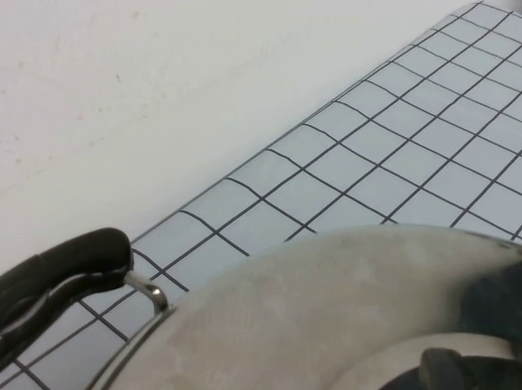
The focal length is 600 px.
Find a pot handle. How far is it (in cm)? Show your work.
Position in the image: (91, 263)
Opposite edges: (32, 257), (67, 307)
Size in the image = √((67 - 32)² + (307 - 257)²) = 61 px
True size ≈ 1.8 cm
Depth = focal length · true size / size in the image = 600 · 1.8 / 61 = 17.7 cm
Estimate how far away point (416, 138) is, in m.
0.508
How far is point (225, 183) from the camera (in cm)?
45.0
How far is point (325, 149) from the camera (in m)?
0.487
